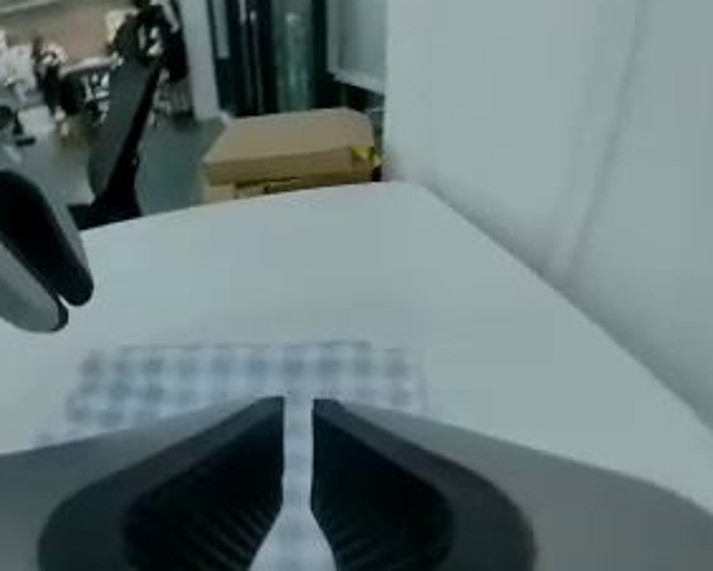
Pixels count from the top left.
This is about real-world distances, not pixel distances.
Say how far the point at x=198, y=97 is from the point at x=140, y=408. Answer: roughly 371.9 cm
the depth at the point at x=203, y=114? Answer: roughly 329.0 cm
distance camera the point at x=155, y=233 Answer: roughly 46.3 cm
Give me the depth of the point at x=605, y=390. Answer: roughly 29.0 cm
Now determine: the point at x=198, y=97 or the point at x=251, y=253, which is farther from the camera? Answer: the point at x=198, y=97
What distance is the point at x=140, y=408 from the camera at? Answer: roughly 26.1 cm
